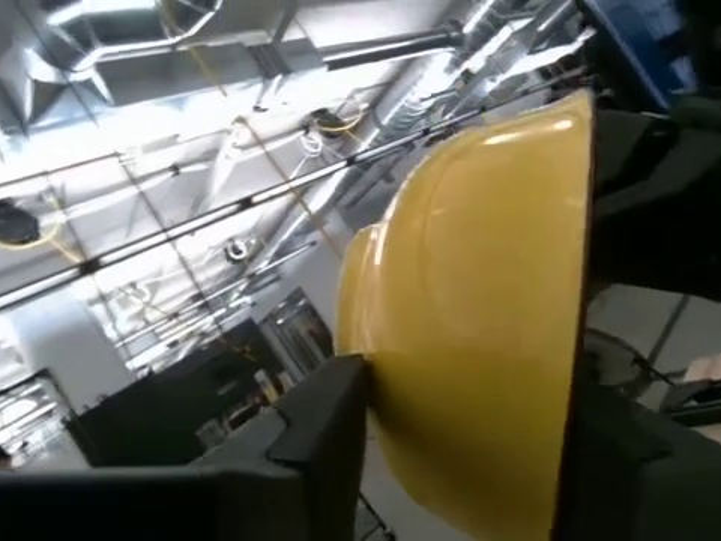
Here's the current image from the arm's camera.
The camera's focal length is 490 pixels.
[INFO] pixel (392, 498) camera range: 3.01 m
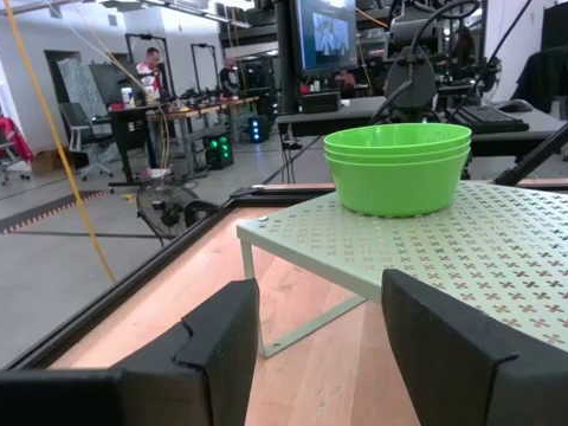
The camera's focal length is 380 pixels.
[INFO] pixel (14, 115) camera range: 5.07 m
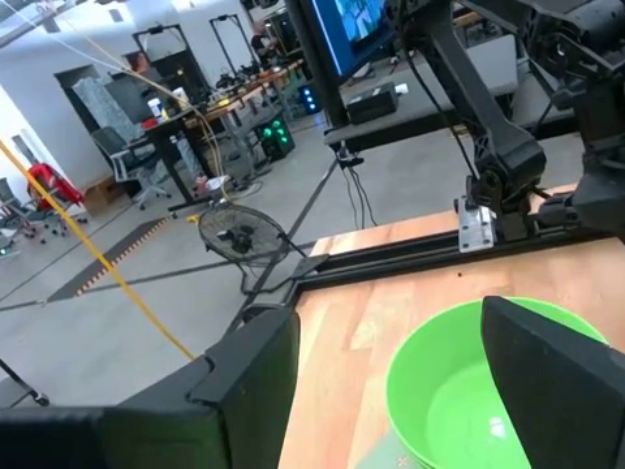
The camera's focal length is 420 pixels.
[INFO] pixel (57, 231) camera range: 5.69 m
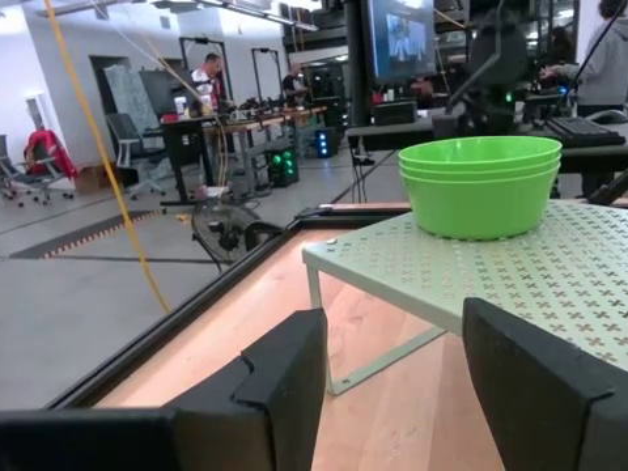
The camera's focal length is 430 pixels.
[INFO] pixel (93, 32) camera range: 5.07 m
